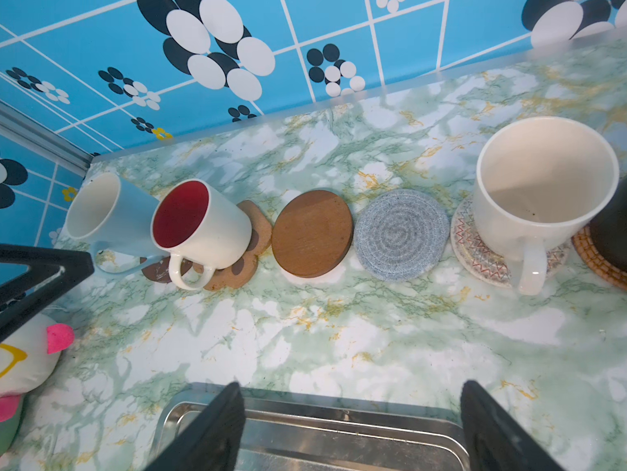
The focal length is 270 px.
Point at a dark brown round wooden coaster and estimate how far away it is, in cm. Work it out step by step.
Location: (314, 226)
Edges: (292, 274), (333, 193)
Apparent size = √((333 - 292)² + (274 - 193)²) = 91 px
Real size ≈ 11.0 cm
Distance = focal length × real size / apparent size = 270 × 11.0 / 91 = 32.6 cm
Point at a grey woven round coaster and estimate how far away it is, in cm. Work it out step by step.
Location: (401, 233)
Edges: (356, 250), (447, 218)
Apparent size = √((447 - 356)² + (250 - 218)²) = 96 px
Real size ≈ 10.6 cm
Distance = focal length × real size / apparent size = 270 × 10.6 / 96 = 29.8 cm
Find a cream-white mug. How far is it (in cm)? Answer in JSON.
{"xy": [546, 162], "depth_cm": 22.5}
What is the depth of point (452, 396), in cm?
24.9
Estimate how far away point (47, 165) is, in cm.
59.0
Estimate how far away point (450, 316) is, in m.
0.274
